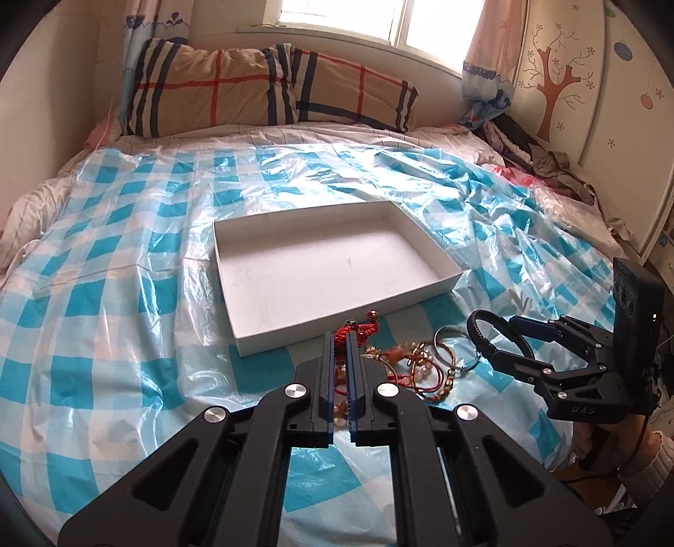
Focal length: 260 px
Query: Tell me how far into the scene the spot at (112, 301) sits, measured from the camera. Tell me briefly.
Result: Looks like 21.6 centimeters.
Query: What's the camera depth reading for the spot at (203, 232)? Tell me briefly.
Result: I'd estimate 33.9 centimeters.
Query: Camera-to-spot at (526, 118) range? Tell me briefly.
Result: It's 110.3 centimeters away.
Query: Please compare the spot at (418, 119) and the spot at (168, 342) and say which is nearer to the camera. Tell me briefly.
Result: It's the spot at (168, 342).
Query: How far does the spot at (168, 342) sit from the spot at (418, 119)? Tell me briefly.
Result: Roughly 135.3 centimeters in a straight line.
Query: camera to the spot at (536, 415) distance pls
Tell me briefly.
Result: Maybe 18.5 centimeters.
